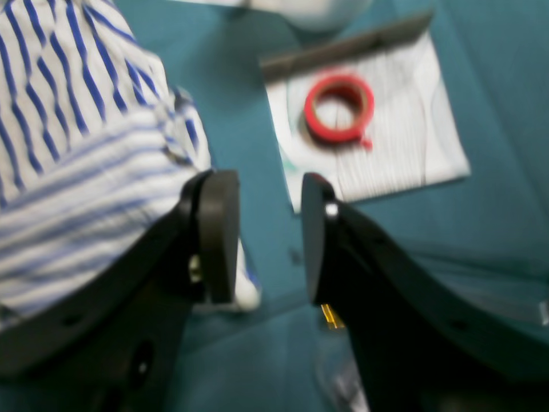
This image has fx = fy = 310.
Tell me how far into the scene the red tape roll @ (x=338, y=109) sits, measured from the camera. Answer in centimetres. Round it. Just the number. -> 22
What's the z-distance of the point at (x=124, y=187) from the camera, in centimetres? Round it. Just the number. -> 22
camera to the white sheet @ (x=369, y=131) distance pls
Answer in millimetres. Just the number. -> 221
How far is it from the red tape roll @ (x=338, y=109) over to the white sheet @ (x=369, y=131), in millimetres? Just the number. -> 27
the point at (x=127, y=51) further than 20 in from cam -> No
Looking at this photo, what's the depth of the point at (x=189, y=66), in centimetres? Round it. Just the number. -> 24
